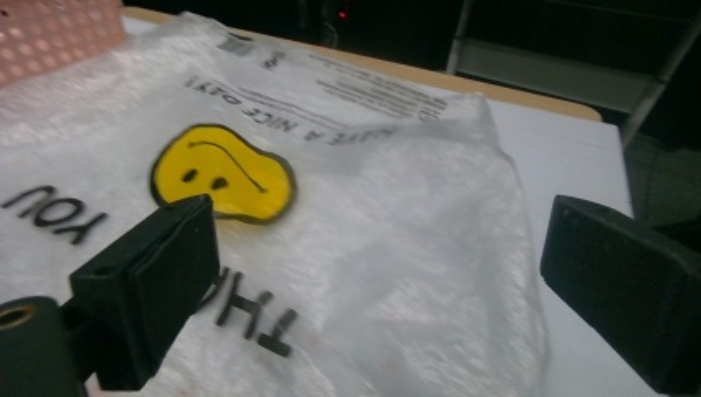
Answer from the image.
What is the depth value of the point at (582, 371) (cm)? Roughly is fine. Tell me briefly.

Close to 17 cm.

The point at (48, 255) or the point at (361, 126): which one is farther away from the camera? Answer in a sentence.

I'd go with the point at (361, 126).

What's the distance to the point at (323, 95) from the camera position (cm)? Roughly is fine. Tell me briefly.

Around 31 cm.

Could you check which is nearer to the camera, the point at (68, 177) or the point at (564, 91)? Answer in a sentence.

The point at (68, 177) is closest.

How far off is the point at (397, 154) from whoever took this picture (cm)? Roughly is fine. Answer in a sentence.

Its depth is about 23 cm.

